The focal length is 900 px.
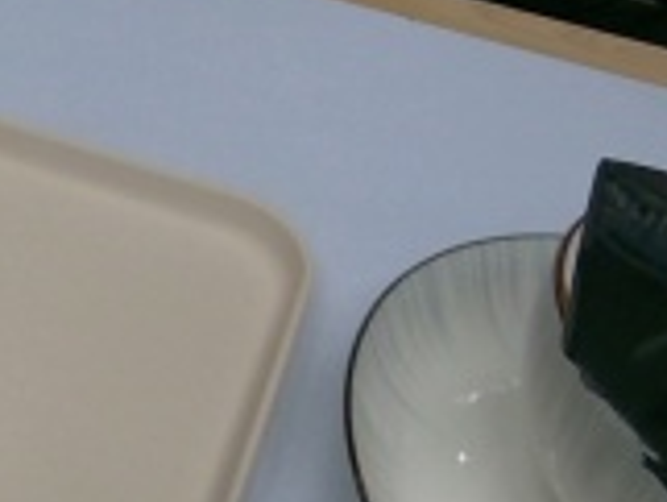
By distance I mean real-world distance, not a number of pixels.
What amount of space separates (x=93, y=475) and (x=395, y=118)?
0.733 ft

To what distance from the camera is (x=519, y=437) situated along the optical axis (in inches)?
9.61

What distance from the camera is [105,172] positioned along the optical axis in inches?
12.17

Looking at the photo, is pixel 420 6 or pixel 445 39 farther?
pixel 420 6

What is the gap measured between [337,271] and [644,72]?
295 mm

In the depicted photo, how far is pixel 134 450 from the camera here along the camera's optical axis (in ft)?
0.773

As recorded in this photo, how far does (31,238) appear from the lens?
0.930ft

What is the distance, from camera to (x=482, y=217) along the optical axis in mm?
358

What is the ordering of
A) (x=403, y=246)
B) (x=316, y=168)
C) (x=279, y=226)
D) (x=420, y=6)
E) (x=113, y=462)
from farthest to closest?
(x=420, y=6), (x=316, y=168), (x=403, y=246), (x=279, y=226), (x=113, y=462)

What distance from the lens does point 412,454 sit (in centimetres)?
23.9

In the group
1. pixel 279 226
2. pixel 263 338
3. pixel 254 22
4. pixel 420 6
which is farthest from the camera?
pixel 420 6

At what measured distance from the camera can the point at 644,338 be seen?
9.4cm

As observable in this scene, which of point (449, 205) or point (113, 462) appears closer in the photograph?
point (113, 462)

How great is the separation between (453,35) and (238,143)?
16.8 centimetres

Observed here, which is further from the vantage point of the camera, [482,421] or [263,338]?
[263,338]

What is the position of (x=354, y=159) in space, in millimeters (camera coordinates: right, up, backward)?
(7, 37, -367)

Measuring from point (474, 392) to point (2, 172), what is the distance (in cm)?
17.3

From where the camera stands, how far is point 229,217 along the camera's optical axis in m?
0.308

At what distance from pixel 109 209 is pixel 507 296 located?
13.1 cm

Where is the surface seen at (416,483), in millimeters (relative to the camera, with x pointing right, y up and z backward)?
(18, -56, -233)

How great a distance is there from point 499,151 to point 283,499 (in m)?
0.206

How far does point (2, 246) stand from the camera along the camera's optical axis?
0.911ft

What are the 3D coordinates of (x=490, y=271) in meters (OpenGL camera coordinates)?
(0.044, -0.005, -0.282)
